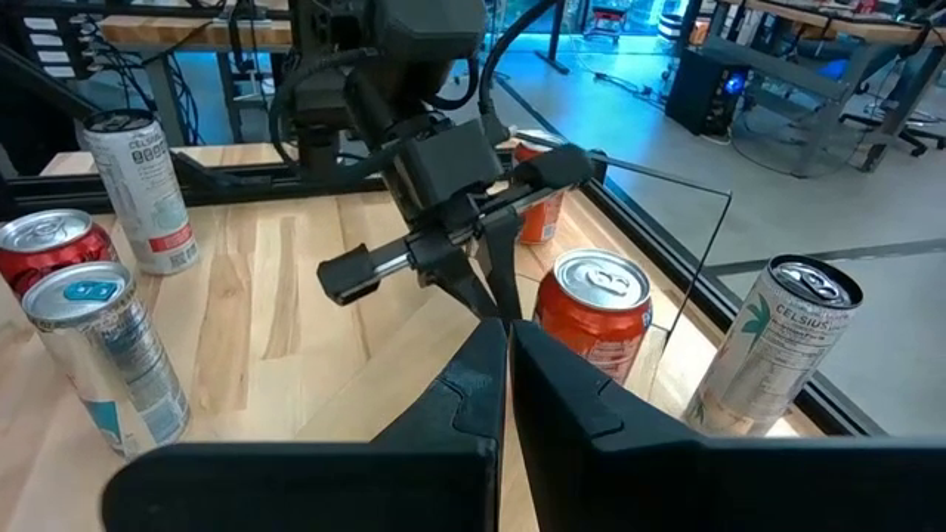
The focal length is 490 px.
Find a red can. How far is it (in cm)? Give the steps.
Position in the image: (593, 303)
Endpoints: (549, 271), (643, 334)
Span in the image = sqrt((643 - 549)**2 + (334 - 271)**2) = 113 px
Actual span ~ 5.9 cm
Distance = focal length * actual span / span in the image = 490 * 5.9 / 113 = 25.6 cm
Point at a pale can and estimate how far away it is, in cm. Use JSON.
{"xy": [123, 132], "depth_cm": 40.6}
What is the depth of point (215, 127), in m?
2.126
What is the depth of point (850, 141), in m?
3.151
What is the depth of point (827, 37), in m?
3.044
